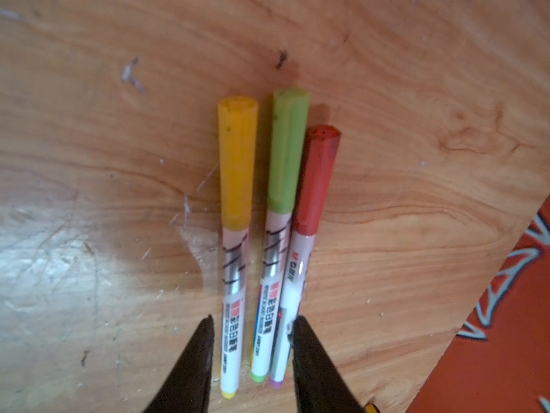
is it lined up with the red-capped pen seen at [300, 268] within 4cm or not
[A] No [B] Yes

B

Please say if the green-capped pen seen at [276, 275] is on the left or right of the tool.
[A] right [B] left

A

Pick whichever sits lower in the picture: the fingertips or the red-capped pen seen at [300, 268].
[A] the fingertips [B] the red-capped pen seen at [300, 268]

A

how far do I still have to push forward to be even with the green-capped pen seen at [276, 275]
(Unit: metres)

0.016m.

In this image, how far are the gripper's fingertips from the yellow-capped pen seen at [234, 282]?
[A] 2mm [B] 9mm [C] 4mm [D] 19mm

D

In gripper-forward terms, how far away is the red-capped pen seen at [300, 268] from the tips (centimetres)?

2.0cm.

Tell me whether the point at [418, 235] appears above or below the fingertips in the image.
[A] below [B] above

B

